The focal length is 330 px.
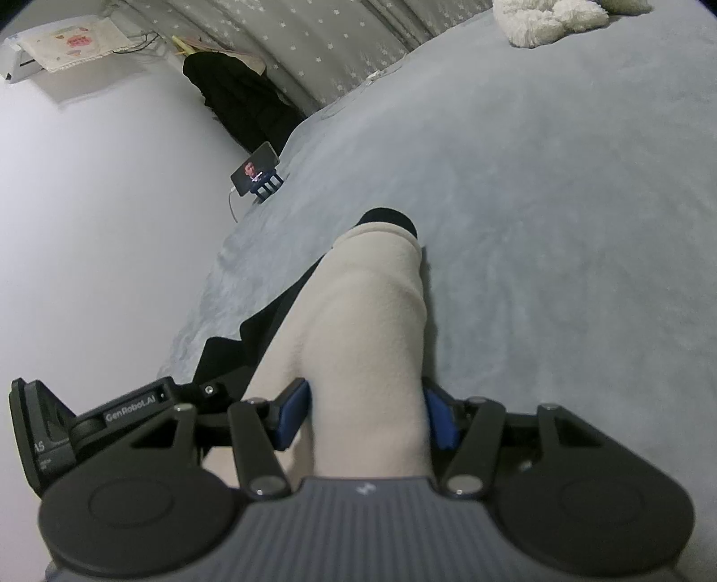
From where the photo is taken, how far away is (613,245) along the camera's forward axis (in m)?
0.120

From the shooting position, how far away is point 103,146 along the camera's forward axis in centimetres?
111.6

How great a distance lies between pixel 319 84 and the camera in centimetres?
190.5

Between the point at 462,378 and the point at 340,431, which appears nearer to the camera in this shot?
the point at 340,431

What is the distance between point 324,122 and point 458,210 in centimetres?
104.7

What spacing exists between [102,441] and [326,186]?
439 millimetres

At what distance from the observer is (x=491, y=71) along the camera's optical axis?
354mm

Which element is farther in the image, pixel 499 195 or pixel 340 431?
pixel 499 195

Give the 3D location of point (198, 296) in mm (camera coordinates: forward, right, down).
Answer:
(595, -328, -24)

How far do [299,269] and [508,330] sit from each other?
247 millimetres

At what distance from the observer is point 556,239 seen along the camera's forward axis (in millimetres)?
148

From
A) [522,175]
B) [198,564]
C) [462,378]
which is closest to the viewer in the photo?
[198,564]

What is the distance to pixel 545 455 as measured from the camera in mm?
60

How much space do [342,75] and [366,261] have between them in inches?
91.07

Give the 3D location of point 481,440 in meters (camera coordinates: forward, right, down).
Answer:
(0.072, 0.028, 0.032)

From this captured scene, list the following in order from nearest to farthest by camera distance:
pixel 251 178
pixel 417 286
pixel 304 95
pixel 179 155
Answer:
pixel 417 286 < pixel 251 178 < pixel 179 155 < pixel 304 95

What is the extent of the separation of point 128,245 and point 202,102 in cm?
149.0

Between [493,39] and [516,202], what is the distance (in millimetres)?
589

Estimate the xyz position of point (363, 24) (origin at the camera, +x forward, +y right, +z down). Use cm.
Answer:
(158.1, -1.8, -185.5)

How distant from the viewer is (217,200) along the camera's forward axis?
168.5cm

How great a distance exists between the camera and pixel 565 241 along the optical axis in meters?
0.143

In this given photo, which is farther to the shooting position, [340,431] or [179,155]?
[179,155]

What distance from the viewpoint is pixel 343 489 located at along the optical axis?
56mm
